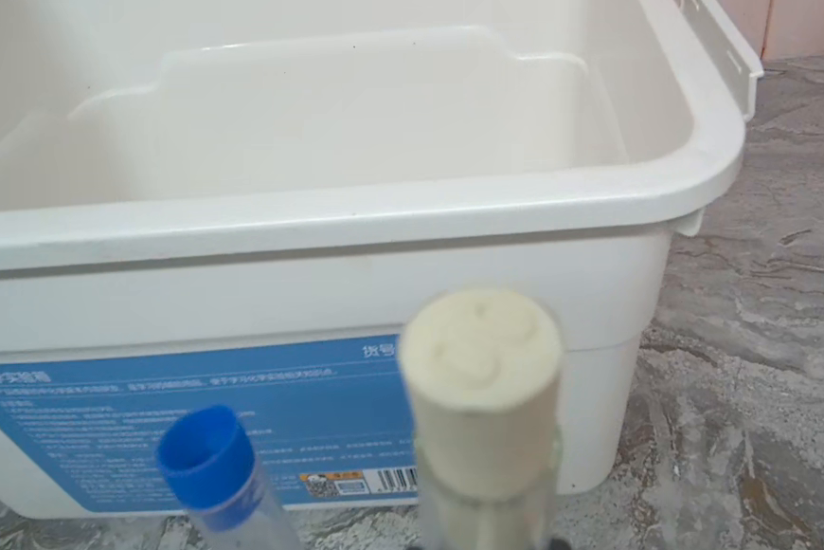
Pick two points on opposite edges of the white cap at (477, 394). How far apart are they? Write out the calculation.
Real span ≈ 1.3 cm
Opposite edges: (409, 394), (557, 394)
Apparent span = 557 - 409 = 148 px
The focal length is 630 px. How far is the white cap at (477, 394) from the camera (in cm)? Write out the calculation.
Depth = focal length * real span / apparent span = 630 * 1.3 / 148 = 5.5 cm
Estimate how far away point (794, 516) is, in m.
0.262
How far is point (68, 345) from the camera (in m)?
0.196
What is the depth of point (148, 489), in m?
0.257
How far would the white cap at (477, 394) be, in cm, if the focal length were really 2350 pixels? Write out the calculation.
Depth = focal length * real span / apparent span = 2350 * 1.3 / 148 = 20.6 cm
